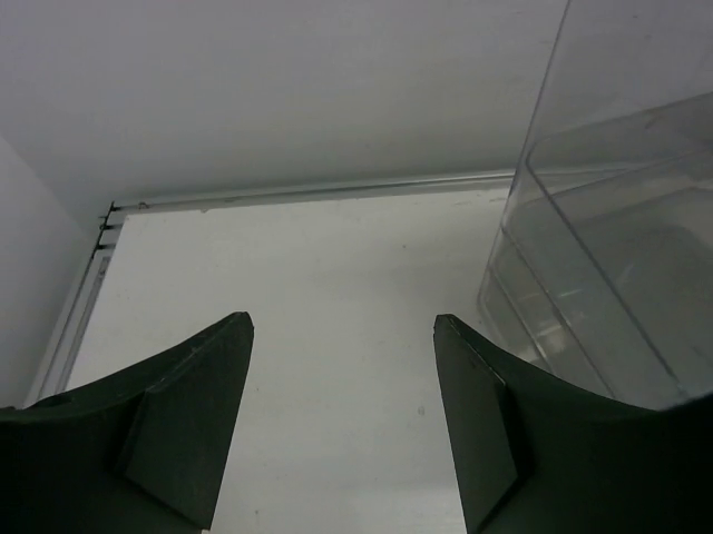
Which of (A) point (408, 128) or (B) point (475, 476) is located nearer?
(B) point (475, 476)

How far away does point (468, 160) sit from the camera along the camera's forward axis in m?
0.52

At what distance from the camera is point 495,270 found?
35.7 centimetres

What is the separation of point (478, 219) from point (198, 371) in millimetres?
394

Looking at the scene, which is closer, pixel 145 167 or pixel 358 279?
pixel 358 279

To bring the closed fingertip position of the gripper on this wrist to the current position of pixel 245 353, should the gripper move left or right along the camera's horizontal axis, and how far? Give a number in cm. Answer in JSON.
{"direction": "left", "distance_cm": 3.2}

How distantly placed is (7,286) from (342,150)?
14.98 inches

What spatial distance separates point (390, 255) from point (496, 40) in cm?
22.6

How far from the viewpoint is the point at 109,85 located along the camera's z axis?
1.383 feet

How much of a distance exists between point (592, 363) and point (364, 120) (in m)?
0.33

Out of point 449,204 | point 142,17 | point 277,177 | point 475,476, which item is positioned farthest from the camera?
point 277,177

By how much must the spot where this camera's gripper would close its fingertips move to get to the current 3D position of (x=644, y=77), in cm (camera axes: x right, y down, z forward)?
(14.0, -10.9, 5.3)

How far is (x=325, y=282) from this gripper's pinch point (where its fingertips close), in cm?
27.1

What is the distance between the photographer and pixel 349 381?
1.179 feet

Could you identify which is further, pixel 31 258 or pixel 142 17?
pixel 31 258

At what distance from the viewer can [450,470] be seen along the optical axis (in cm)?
31.5

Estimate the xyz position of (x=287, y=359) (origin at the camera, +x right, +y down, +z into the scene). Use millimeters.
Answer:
(-61, 75, 373)

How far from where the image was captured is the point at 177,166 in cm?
50.3

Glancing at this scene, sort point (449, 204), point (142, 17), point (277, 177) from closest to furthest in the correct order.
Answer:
point (142, 17), point (449, 204), point (277, 177)

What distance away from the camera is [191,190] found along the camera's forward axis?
532mm

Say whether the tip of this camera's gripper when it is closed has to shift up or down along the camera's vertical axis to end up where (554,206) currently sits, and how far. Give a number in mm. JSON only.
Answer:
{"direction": "up", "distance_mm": 57}

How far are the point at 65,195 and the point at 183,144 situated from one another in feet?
0.58

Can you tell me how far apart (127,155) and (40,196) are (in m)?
0.12

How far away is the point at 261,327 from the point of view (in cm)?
39.3

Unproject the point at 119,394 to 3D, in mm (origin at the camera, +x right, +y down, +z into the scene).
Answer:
(-44, 22, 79)

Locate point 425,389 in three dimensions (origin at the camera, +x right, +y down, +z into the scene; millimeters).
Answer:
(53, 95, 351)

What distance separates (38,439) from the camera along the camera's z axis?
5.2 centimetres
